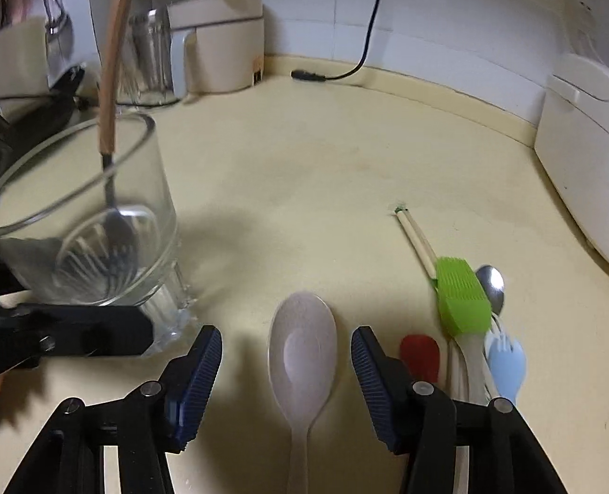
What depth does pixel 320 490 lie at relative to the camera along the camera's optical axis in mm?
96

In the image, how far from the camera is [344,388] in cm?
13.2

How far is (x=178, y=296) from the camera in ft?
0.459

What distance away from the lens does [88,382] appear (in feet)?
0.384

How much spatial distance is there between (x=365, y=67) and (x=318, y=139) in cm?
26.5

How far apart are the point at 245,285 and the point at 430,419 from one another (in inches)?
5.31

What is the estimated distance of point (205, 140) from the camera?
1.014ft

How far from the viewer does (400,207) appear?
0.763ft

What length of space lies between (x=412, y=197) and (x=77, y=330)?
255 millimetres

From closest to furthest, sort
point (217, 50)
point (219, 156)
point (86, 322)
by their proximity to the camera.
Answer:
1. point (86, 322)
2. point (219, 156)
3. point (217, 50)

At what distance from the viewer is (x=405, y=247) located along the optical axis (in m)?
0.203

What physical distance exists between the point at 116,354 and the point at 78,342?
1.5 cm

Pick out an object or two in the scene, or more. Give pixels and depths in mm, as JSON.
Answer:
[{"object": "pale spoon", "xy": [302, 362], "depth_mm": 139}, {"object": "metal spoon", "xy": [492, 285], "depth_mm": 158}, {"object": "bench", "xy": [335, 165], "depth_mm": 274}, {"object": "light blue spork", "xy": [506, 357], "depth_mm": 136}, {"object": "red spoon", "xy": [419, 355], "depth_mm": 145}, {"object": "green silicone brush", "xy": [462, 299], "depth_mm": 141}]

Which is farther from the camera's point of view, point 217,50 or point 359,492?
point 217,50

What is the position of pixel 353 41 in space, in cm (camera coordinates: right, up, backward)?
(9.6, 37.3, -42.4)

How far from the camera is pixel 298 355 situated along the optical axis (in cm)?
14.2

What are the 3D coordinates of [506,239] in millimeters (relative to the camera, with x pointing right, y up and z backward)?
(184, 9, -216)

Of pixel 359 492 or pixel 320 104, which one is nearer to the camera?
pixel 359 492
